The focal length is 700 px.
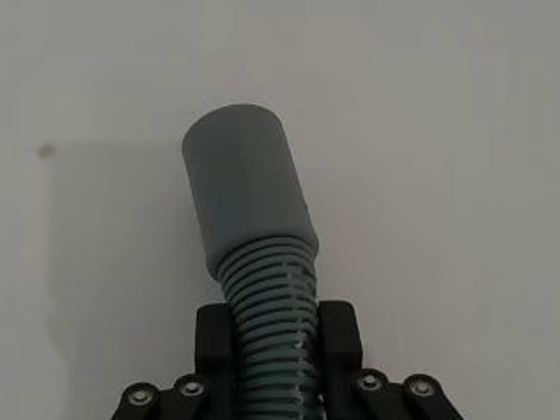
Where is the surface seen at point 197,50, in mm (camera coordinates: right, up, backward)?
(-28, 53, -237)

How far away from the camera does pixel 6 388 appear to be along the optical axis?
17.7 centimetres

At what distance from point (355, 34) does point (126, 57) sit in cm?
7.8

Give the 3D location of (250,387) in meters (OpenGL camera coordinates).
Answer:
(-0.007, -0.041, -0.160)

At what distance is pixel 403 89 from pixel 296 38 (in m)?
0.040

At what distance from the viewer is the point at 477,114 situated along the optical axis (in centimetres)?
23.8

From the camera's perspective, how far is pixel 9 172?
21.0cm

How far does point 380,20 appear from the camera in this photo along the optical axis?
24.9 cm

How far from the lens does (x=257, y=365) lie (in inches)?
6.35

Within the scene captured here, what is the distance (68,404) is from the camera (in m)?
0.178

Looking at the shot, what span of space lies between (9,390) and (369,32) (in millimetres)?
164

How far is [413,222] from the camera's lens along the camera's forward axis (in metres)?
0.219

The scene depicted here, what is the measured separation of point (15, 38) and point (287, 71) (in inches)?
3.70

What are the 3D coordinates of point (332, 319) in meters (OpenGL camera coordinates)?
(0.012, -0.026, -0.163)

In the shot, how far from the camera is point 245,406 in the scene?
158 millimetres

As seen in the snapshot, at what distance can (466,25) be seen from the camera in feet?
0.829

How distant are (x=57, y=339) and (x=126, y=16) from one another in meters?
0.118
